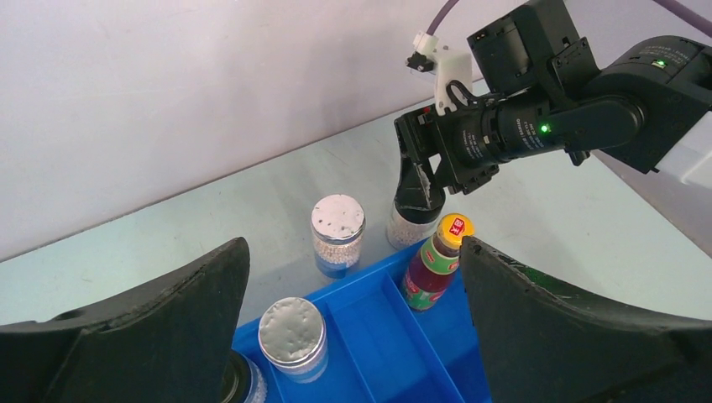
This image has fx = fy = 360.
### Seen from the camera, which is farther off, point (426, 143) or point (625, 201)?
point (625, 201)

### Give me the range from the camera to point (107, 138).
43.1 centimeters

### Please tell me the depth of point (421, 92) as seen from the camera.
68.2 centimeters

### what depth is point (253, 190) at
56.6 centimeters

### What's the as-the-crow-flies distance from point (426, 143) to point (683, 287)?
47.6 centimeters

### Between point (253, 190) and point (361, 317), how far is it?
25.9 centimeters

